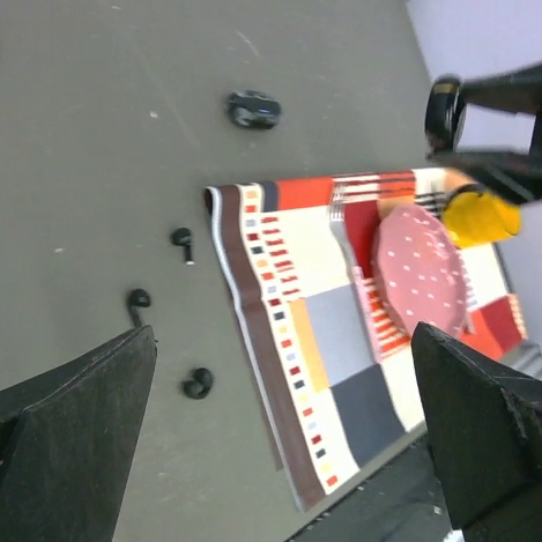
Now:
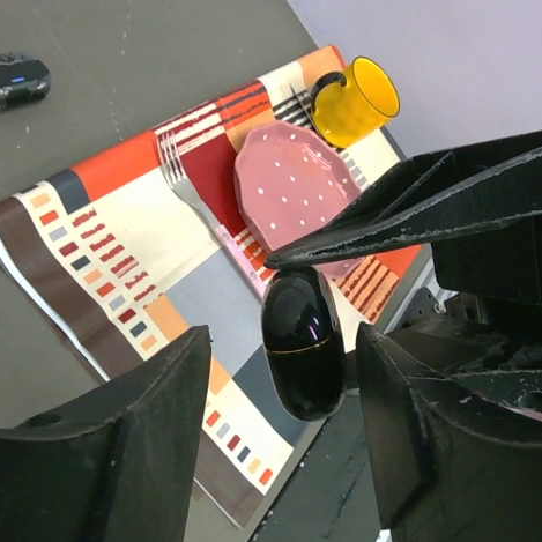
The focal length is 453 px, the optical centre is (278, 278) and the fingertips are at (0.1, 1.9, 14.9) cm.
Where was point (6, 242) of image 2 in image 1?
[221, 213]
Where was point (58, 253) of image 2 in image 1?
[245, 236]
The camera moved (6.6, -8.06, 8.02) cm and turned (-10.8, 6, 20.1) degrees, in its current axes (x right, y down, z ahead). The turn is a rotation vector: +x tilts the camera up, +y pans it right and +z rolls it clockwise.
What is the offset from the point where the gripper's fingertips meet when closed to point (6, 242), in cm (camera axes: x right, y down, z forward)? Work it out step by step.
Match in image 1: (221, 213)
Lens distortion: small
Corrected for the turn = (221, 213) rotated by (10.8, -6, -20.1) degrees = (134, 156)
Shift in x = 134 − 6 = 128 px
Pixels from centre = 134 − 278 = -144 px
Depth = (focal length × move right − pixels from centre × move ahead) ÷ shift = (453 × 6.6 − (-144) × 8.02) ÷ 128 = (2989.8 − (-1154.88)) ÷ 128 = 4144.68 ÷ 128 = 32.4 cm
Right of the camera ≈ -19.8 cm
Down from the camera ≈ -2.6 cm
From the fingertips = (right, down, depth) − fingertips = (-19.8, -2.6, 32.4) − (0.1, 1.9, 14.9) = (-19.9, -4.5, 17.5) cm
Between the fingers? no
